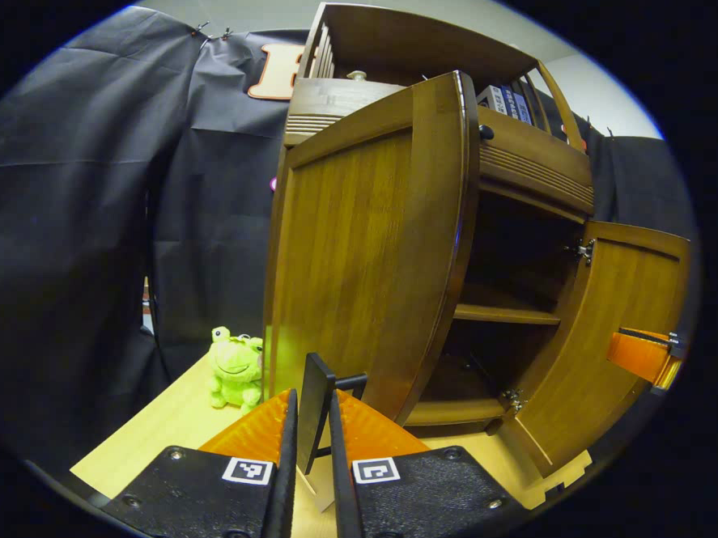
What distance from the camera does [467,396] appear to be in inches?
20.19

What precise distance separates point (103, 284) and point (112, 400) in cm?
43.5

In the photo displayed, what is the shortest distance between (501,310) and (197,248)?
0.725 m

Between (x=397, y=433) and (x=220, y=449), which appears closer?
(x=220, y=449)

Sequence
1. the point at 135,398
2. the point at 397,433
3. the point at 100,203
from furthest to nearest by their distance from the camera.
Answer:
the point at 135,398, the point at 100,203, the point at 397,433

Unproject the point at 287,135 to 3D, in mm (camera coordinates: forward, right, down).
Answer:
(293, -86, -203)

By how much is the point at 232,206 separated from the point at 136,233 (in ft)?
0.901

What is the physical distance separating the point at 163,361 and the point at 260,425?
783 millimetres

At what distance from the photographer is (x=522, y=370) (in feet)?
1.489

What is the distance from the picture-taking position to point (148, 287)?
51.9cm

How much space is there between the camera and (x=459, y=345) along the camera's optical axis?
713 mm

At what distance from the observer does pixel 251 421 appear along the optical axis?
8.7 centimetres

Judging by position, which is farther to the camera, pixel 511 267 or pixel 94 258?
pixel 511 267

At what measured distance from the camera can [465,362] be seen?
0.680 meters

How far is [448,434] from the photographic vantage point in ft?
1.558

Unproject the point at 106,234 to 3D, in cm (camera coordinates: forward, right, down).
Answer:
(33.8, -51.1, -8.8)

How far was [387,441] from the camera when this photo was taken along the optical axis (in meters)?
0.083

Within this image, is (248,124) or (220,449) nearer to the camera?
(220,449)

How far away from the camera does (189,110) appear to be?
18.80 inches

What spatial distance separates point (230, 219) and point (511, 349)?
82.0 cm

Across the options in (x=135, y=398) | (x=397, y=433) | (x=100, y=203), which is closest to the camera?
(x=397, y=433)

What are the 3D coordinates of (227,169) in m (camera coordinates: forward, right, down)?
(0.585, -0.341, -0.311)

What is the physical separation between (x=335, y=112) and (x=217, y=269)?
0.572 meters
